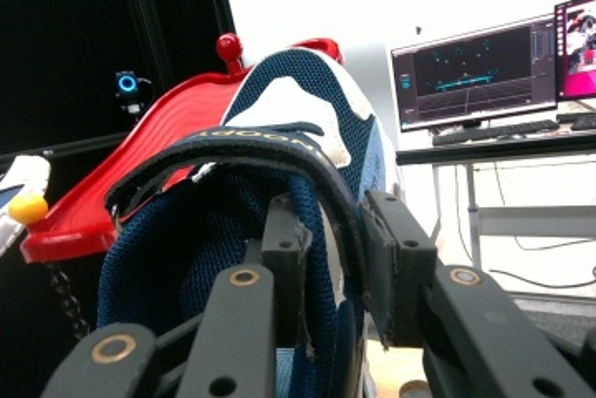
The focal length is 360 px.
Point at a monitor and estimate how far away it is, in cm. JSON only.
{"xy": [474, 77], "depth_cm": 148.0}
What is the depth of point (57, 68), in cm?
119.9
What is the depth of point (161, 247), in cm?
9.9
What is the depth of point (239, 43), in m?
0.421
